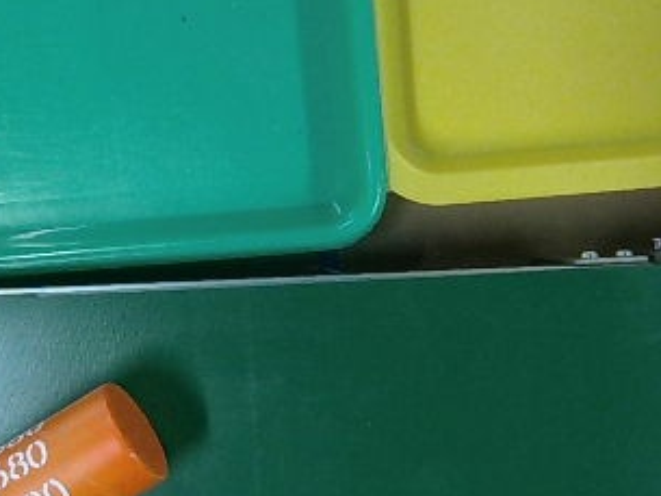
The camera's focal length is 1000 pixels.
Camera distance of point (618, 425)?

About 16.9 in.

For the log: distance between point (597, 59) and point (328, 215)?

Around 5.9 in, point to point.

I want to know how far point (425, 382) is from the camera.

About 16.8 in.

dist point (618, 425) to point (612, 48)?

The distance is about 7.2 in.

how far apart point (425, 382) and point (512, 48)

Just about 6.7 in.

